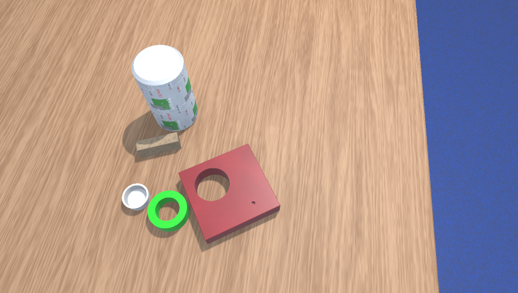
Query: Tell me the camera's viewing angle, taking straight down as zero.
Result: about 27°
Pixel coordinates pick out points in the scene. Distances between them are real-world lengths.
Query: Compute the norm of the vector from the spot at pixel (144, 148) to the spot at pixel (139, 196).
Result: about 3 in
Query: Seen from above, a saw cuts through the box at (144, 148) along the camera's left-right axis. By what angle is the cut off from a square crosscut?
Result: about 75°
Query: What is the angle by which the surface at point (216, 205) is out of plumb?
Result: about 90°
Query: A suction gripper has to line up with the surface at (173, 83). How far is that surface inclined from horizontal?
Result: about 89°
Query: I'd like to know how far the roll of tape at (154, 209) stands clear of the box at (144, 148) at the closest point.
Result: about 3 in
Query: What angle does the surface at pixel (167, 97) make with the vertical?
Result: about 0°
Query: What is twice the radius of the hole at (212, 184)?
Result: about 2 in
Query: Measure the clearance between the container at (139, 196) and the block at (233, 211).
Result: about 2 in
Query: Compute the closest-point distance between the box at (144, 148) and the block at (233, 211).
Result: about 2 in
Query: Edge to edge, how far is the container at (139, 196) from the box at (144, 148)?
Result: about 2 in
